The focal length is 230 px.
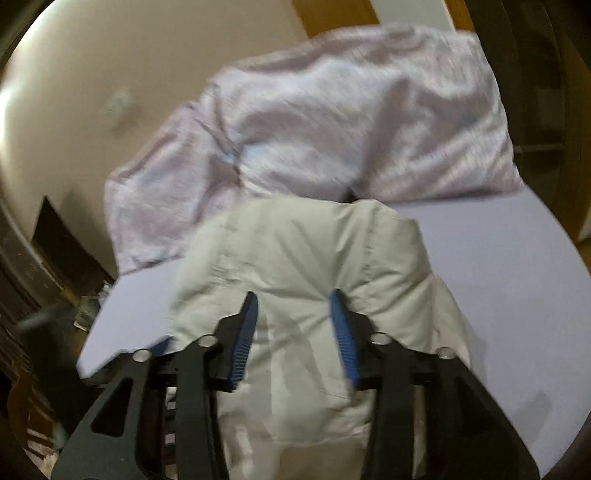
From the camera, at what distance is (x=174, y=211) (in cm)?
50.0

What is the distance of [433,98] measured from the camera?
270 millimetres

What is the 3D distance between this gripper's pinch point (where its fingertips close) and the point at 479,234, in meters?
0.319

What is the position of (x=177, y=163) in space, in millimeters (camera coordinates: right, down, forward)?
(-278, -180, 469)

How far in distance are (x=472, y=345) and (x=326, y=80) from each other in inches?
17.23

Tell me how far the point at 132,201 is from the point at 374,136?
2.026ft

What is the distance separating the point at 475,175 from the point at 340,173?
25.4 cm

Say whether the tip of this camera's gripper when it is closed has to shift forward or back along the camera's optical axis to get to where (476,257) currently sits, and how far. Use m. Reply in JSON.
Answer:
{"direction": "forward", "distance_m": 0.115}

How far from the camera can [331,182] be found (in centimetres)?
39.3

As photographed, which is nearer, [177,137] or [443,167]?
[443,167]

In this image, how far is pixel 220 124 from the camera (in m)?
0.437

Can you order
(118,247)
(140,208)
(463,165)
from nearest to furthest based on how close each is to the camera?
(463,165) → (140,208) → (118,247)

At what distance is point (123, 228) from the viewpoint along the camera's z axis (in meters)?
0.571

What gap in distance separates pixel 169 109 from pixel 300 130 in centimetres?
41.2

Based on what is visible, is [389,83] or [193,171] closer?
[389,83]

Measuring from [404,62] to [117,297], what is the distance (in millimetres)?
934

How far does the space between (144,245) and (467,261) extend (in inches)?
29.66

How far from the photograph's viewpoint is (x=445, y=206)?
0.337 meters

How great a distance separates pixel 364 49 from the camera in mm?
286

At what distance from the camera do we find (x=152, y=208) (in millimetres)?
508

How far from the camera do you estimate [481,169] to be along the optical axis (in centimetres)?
28.6

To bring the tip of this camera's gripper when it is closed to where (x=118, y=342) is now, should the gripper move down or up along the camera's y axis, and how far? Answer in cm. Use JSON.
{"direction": "down", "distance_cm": 21.1}

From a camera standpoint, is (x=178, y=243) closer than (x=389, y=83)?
No

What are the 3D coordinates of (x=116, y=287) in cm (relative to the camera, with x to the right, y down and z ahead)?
(-61.6, 16.5, 59.2)

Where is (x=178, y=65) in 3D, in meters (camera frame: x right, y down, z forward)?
(-0.303, -0.452, 0.404)

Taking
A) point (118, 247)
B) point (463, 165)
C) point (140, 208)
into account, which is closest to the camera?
point (463, 165)

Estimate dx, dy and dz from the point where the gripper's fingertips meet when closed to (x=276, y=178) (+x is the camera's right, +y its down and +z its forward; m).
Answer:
(-0.036, -0.151, 0.288)
